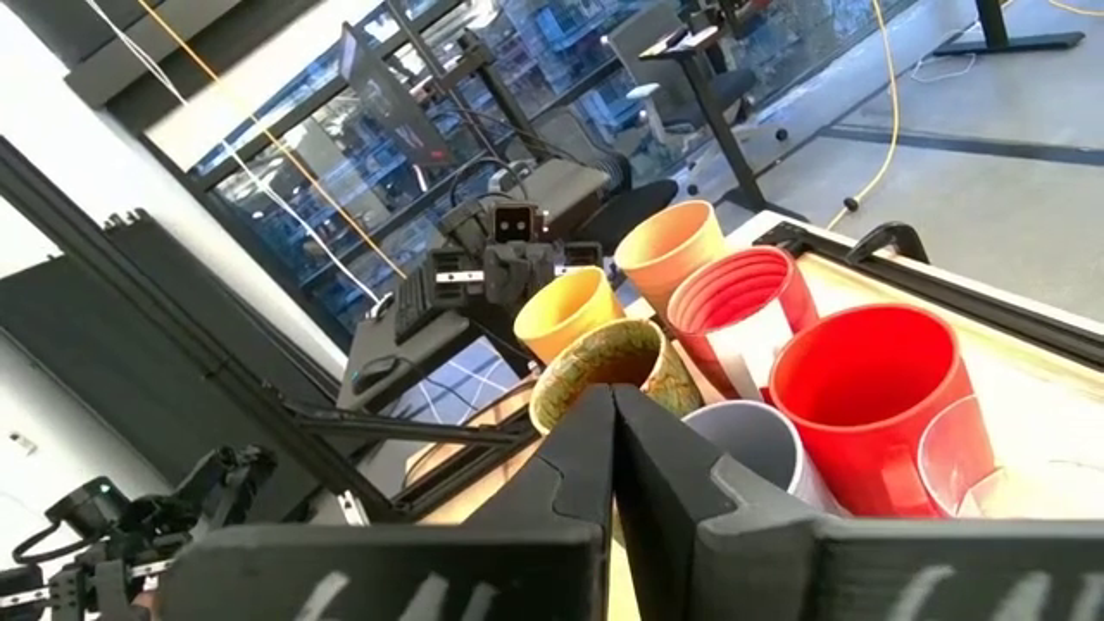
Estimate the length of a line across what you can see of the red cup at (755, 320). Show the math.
Actual span ≈ 8.1 cm
Endpoints: (691, 357), (808, 290)
Apparent span = √((808 - 691)² + (357 - 290)²) = 135 px
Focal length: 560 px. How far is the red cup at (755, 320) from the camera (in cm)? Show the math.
Distance from the camera = focal length · actual span / apparent span = 560 · 8.1 / 135 = 33.6 cm
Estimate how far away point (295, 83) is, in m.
3.306
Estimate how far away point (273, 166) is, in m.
3.441
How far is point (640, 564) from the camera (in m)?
0.081
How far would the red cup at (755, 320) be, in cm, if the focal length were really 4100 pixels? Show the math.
Distance from the camera = focal length · actual span / apparent span = 4100 · 8.1 / 135 = 246.0 cm
